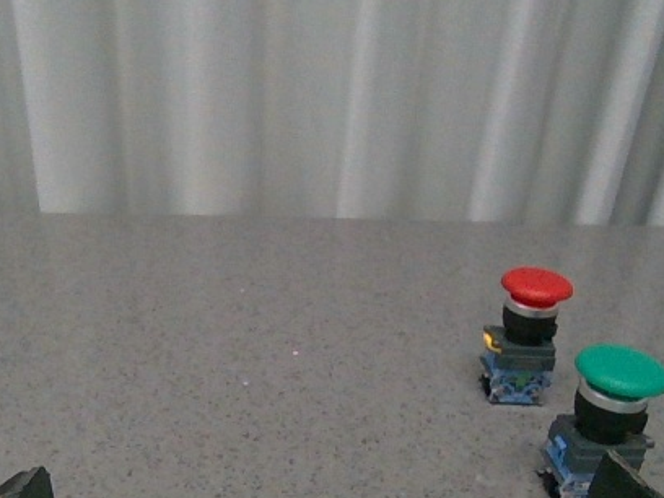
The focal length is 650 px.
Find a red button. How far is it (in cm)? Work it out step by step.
Position in the image: (534, 287)
Endpoints: (505, 288), (572, 288)
Size in the image = 572 - 505 = 67 px
True size ~ 3.5 cm
Depth = focal length * true size / size in the image = 650 * 3.5 / 67 = 34.0 cm
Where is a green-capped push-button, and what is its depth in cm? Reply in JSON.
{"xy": [617, 370], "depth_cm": 28.2}
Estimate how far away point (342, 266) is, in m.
0.57
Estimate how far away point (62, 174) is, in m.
0.68
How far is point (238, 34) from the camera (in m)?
0.62
